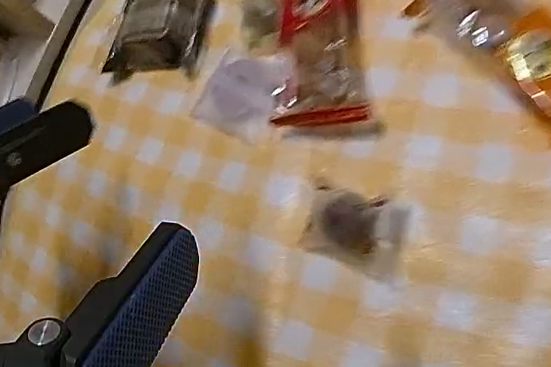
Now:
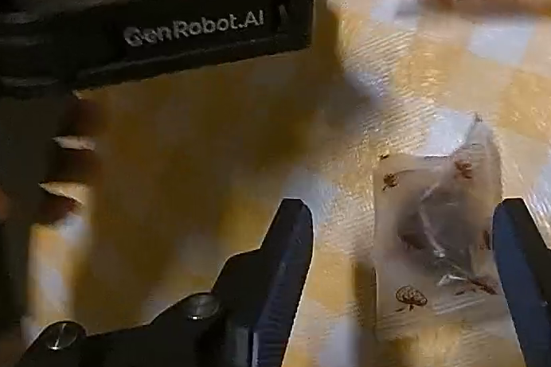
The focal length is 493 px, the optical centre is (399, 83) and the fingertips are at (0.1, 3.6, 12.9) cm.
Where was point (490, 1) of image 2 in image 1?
[337, 127]
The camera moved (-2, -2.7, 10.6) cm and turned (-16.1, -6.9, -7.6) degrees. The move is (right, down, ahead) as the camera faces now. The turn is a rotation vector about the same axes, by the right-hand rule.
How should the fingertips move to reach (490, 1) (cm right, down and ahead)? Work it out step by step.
Match in image 1: (337, 127)
Lens distortion: too large to triangulate
Depth by eye ~ 15.0 cm
Right of the camera = (x - centre x) * depth / focal length = (490 - 399) * 15.0 / 493 = 2.8 cm
Down from the camera = (y - centre y) * depth / focal length = (1 - 83) * 15.0 / 493 = -2.5 cm
Offset = (right, down, depth) - fingertips = (2.8, -2.5, 15.0) - (0.1, 3.6, 12.9) = (2.7, -6.1, 2.1) cm
If I closed now, would that point be between the fingertips? no
